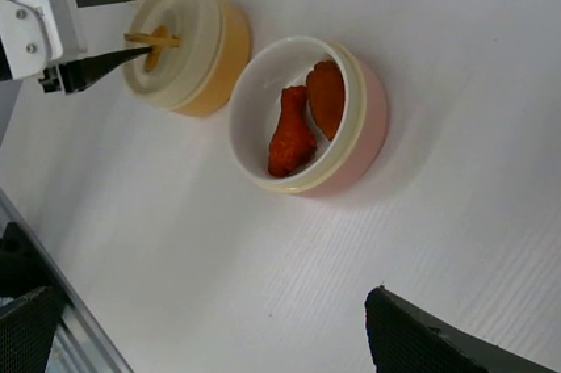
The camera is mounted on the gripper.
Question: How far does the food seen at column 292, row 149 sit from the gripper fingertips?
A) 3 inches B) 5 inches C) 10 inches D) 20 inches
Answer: C)

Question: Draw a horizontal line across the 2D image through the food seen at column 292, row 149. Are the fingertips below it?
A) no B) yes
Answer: B)

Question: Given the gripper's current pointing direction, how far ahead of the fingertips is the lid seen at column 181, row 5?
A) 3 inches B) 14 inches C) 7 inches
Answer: B)

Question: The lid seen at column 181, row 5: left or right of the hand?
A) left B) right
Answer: A)

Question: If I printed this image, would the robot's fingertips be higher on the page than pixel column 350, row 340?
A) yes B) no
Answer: A)

